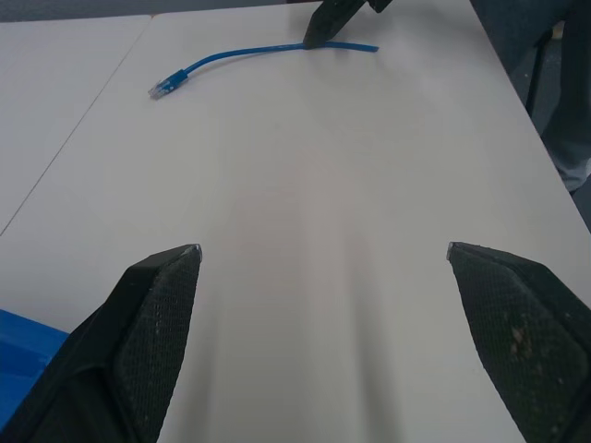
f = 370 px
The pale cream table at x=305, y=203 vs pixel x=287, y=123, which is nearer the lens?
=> pale cream table at x=305, y=203
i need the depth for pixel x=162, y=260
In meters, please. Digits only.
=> 0.084
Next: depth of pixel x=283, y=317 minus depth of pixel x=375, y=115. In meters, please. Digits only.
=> -0.101
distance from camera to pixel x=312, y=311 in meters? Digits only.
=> 0.209
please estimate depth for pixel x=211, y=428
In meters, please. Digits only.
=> 0.173
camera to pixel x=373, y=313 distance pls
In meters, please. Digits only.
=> 0.206
